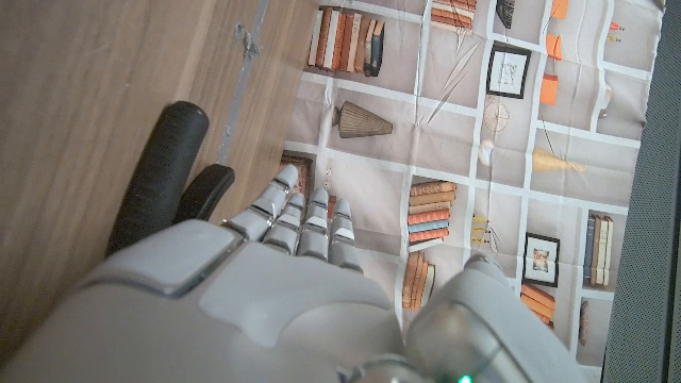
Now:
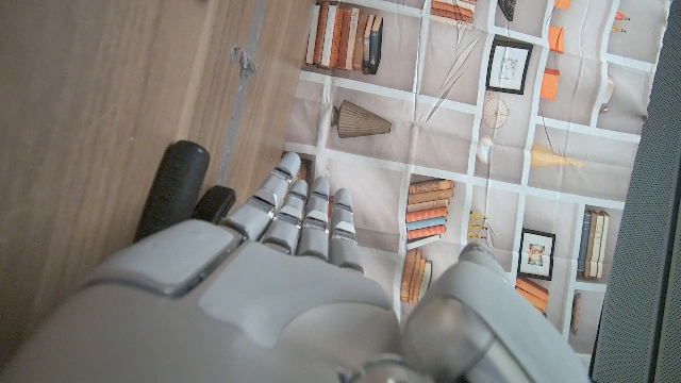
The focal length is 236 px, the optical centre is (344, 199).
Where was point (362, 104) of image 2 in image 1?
[364, 105]
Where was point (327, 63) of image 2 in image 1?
[329, 65]
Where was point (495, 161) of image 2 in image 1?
[497, 164]
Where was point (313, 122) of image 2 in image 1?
[314, 122]
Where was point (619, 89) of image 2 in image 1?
[617, 96]
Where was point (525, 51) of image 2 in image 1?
[523, 57]
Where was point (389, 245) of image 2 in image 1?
[391, 247]
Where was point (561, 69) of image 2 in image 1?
[559, 75]
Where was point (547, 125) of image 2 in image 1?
[548, 129]
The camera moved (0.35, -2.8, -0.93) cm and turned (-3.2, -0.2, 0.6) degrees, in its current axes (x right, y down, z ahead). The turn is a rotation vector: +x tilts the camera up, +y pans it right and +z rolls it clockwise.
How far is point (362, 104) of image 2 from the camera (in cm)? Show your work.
In image 1: (364, 105)
Lens distortion: small, but non-square pixels can throw off triangulation
Estimated depth ≈ 51.5 cm
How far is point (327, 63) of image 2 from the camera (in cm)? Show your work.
In image 1: (329, 65)
Lens distortion: small, but non-square pixels can throw off triangulation
Estimated depth ≈ 50.5 cm
